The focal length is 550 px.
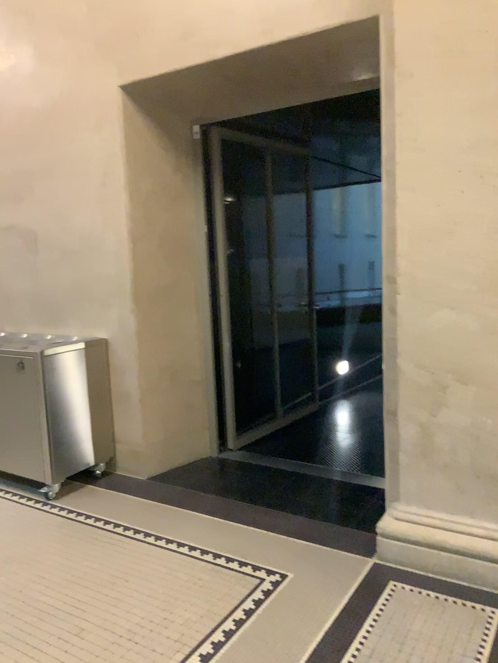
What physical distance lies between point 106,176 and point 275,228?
160 centimetres

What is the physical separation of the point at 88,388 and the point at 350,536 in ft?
6.73

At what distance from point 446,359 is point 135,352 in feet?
7.06

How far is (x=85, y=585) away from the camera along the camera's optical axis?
8.65 ft

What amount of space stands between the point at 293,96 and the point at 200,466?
8.76 ft

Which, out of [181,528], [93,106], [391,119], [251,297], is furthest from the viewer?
[251,297]

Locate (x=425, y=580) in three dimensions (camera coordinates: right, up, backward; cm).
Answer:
(82, -119, -257)

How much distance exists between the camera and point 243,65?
10.6ft

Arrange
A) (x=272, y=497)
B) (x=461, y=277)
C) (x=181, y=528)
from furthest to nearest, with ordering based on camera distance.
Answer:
(x=272, y=497) → (x=181, y=528) → (x=461, y=277)

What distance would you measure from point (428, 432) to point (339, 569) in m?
0.80

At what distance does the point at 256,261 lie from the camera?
15.2ft

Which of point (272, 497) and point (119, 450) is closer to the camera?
point (272, 497)

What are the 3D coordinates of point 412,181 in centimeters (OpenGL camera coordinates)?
(76, 66, -256)

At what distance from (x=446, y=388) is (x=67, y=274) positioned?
113 inches

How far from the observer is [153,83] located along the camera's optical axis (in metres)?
3.52

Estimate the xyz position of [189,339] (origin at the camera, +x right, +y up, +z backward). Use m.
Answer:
(-0.44, -0.11, -4.13)

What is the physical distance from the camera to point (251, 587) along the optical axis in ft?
8.43

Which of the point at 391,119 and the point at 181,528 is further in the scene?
the point at 181,528

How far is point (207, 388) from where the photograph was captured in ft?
14.1

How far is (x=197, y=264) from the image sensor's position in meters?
4.15

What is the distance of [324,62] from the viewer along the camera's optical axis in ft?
10.2

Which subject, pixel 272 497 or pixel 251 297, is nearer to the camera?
pixel 272 497

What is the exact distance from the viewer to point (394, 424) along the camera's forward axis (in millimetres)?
2787
